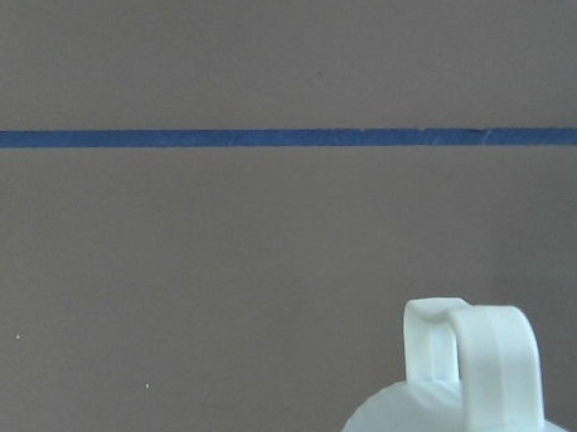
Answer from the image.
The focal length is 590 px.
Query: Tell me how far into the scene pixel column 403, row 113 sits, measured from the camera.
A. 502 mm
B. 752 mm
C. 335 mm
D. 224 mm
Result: C
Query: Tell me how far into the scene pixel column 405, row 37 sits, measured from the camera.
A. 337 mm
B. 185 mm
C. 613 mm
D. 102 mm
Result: A
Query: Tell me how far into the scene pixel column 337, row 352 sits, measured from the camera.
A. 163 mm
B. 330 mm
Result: B
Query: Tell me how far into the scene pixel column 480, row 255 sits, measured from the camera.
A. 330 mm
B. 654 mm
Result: A
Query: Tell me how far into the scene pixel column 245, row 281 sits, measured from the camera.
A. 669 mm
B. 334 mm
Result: B
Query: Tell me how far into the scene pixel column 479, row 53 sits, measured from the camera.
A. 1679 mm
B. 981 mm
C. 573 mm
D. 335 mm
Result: D
